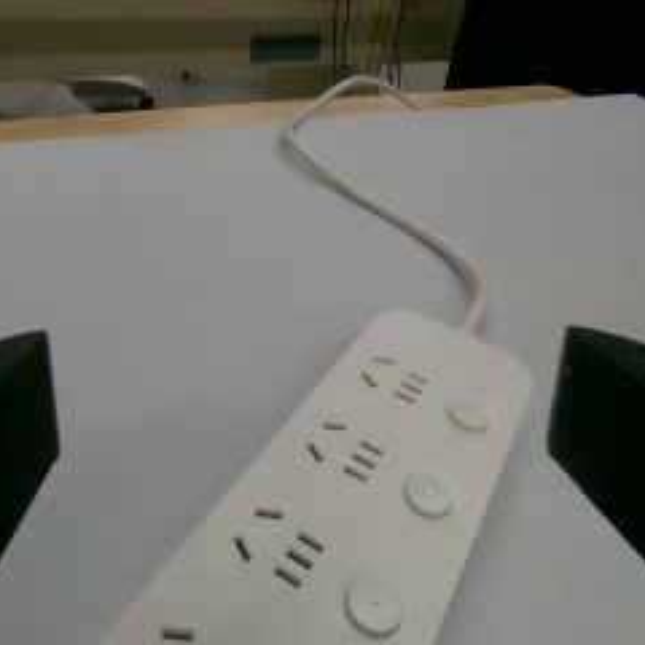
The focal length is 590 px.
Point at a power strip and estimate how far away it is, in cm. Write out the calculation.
Pixel: (369, 485)
Edges: (258, 458), (443, 614)
Apparent size = √((443 − 258)² + (614 − 458)²) = 242 px
Physical size ≈ 6.7 cm
Distance from the camera = focal length × physical size / apparent size = 590 × 6.7 / 242 = 16.3 cm
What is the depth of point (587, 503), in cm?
21.8
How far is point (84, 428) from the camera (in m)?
0.228
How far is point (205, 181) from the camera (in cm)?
40.0
